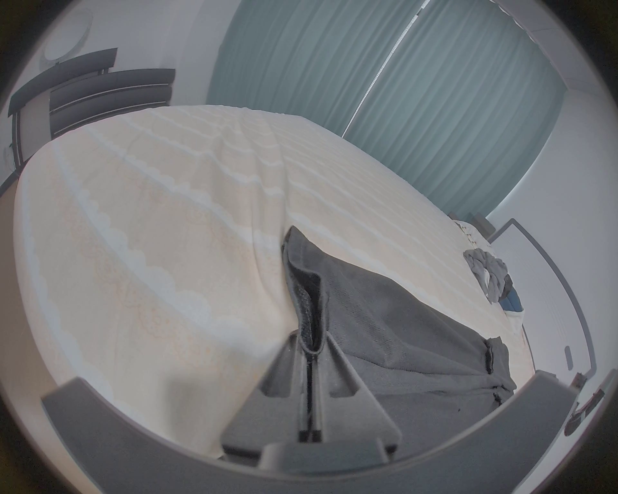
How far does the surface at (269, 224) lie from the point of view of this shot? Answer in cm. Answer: 16.0 centimetres.
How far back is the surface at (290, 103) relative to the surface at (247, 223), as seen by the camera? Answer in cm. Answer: 108.2 centimetres.
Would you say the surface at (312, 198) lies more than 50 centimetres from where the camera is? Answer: No.
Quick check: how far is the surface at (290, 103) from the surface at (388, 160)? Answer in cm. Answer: 102.8 centimetres.
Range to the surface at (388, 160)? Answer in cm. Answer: 130.7 centimetres.
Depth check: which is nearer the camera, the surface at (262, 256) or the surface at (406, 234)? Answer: The surface at (262, 256).
